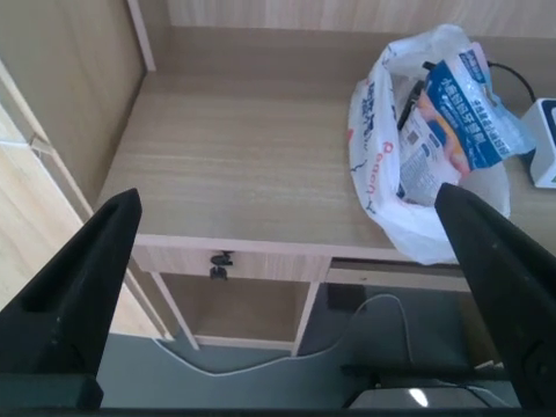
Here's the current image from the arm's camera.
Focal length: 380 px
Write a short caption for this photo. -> A robot gripper's view of a light wooden desk with a filled plastic bag on it.
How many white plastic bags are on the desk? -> There is one white plastic bag on the desk.
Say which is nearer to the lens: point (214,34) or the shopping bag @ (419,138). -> shopping bag @ (419,138)
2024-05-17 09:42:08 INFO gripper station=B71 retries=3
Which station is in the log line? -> The station in the log line is B71.
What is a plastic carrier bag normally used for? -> It is normally used for carrying shopping or other items.
